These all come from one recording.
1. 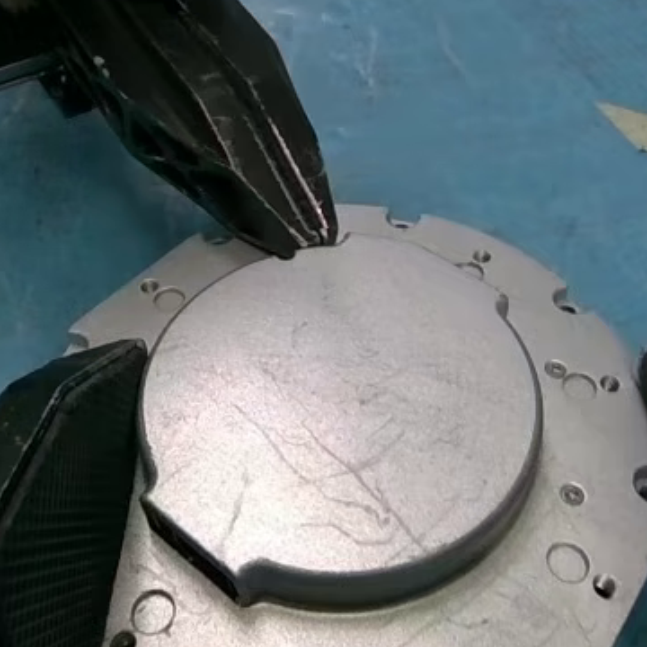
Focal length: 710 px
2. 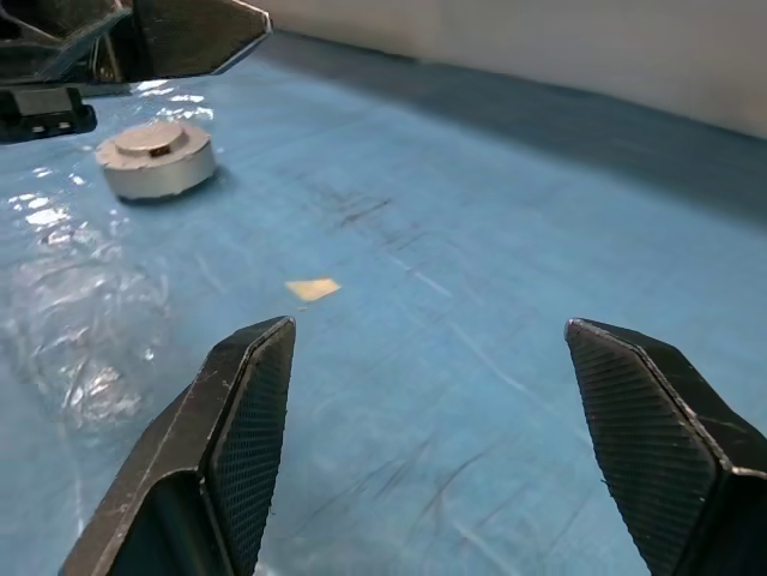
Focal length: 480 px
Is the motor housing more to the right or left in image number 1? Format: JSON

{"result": "right"}

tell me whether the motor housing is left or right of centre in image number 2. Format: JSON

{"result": "left"}

